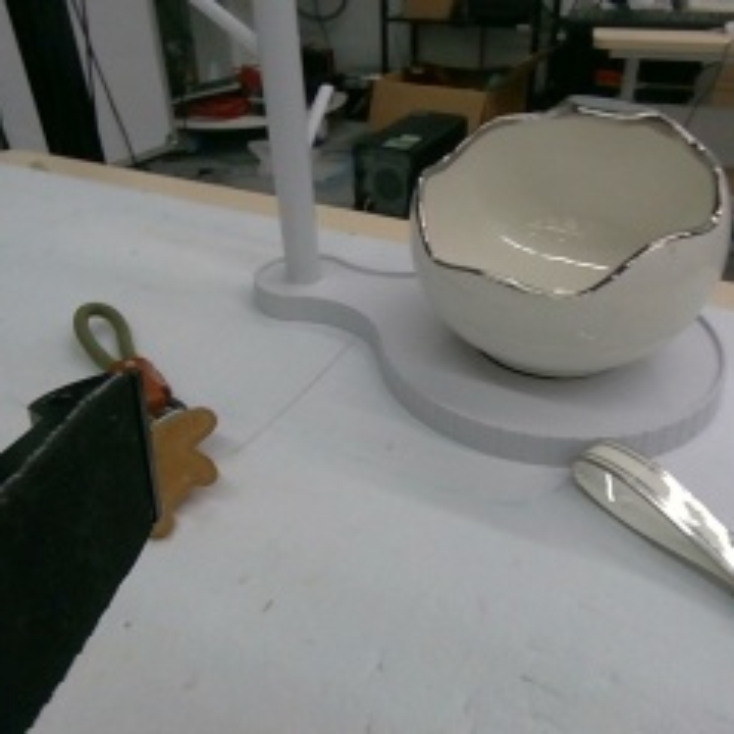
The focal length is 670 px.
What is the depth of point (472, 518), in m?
0.251
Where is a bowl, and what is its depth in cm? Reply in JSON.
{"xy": [570, 230], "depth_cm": 34.0}
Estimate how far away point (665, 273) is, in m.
0.246
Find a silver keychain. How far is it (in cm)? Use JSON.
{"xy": [683, 530], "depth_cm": 23.8}
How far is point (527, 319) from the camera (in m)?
0.257
